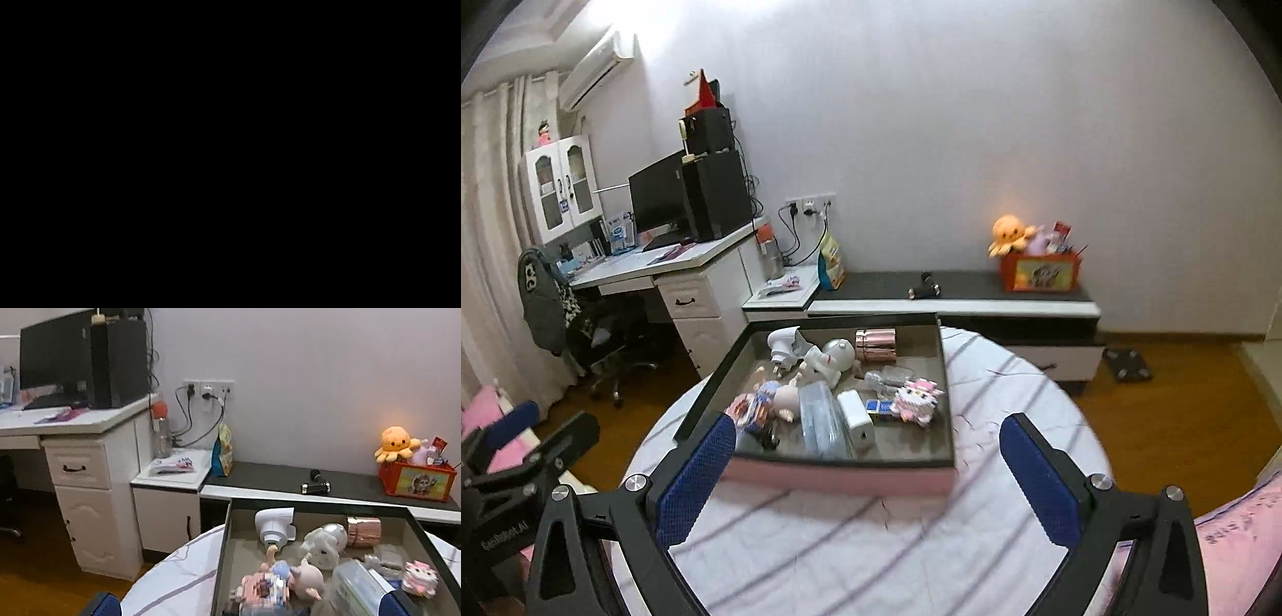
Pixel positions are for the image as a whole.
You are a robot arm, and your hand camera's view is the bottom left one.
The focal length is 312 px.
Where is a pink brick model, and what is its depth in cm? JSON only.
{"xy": [260, 592], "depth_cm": 32.7}
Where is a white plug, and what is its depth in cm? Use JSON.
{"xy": [274, 524], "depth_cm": 41.9}
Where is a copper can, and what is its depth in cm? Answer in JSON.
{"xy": [363, 530], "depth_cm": 42.2}
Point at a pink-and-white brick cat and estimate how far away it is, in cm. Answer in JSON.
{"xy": [420, 578], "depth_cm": 32.2}
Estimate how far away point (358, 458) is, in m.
1.438
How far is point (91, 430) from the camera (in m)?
0.971
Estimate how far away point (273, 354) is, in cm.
127.2
